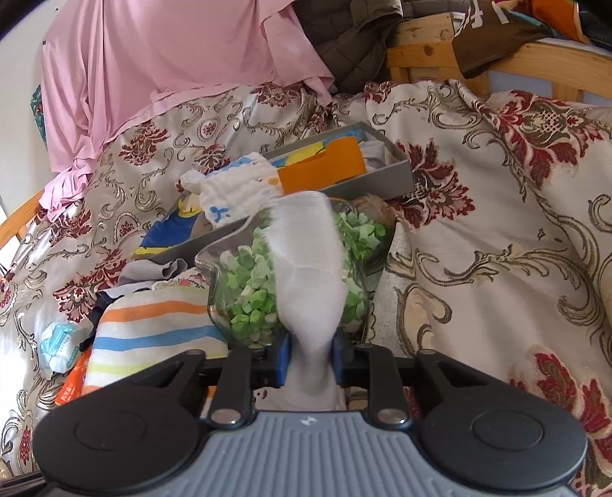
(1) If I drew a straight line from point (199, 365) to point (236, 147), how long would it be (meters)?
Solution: ~0.562 meters
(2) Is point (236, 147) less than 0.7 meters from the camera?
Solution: yes
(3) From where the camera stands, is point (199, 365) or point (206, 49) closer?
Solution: point (199, 365)
